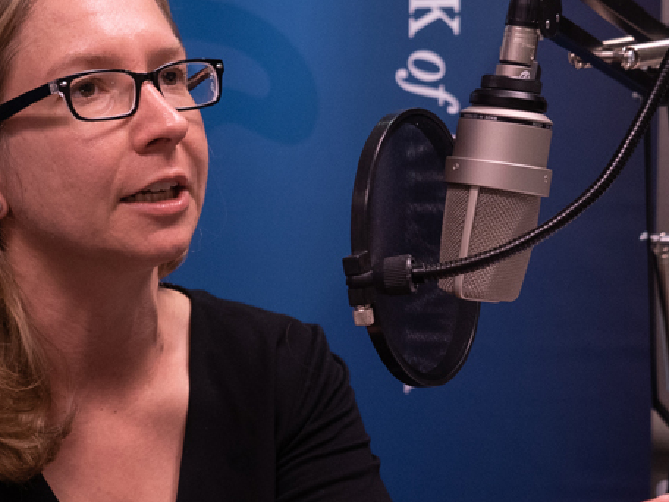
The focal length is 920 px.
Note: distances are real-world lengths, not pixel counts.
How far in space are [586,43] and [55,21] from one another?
537 millimetres

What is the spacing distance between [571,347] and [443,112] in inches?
20.5

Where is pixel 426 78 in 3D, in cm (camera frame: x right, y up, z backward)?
(16, 30, -164)

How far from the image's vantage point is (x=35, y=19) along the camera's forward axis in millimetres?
973

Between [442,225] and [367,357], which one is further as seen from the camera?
[367,357]

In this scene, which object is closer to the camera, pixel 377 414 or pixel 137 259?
pixel 137 259

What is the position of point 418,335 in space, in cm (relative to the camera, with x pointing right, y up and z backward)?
(6, -6, -70)

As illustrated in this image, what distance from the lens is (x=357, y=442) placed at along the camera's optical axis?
1.15 metres

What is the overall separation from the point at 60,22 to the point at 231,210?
702 millimetres

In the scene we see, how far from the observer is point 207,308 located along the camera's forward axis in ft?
4.03

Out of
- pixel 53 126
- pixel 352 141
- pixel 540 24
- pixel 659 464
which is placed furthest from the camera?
pixel 659 464

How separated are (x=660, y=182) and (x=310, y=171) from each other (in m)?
0.99

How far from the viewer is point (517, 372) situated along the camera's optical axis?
1.74 meters

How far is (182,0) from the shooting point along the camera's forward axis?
160 cm

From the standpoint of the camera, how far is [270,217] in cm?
163

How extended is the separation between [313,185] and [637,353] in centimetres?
79

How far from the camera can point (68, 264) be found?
3.40ft

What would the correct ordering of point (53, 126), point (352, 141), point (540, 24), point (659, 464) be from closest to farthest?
point (540, 24), point (53, 126), point (352, 141), point (659, 464)

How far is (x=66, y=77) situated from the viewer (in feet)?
3.07

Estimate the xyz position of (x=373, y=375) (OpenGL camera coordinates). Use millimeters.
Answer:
(70, -225, -1678)

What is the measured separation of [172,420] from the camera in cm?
111

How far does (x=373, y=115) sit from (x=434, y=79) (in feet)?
0.42

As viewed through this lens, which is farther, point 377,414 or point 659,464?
point 659,464
